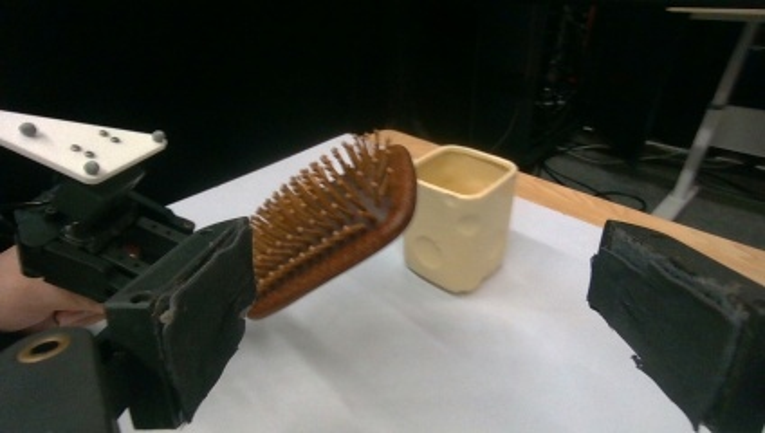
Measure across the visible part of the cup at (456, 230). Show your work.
Physical size ≈ 13.3 cm
Opposite edges: (448, 289), (469, 148)
Size in pixels = √((469 − 448)² + (289 − 148)²) = 143 px
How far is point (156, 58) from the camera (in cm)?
100.9
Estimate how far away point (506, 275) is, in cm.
38.2
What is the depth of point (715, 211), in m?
1.43
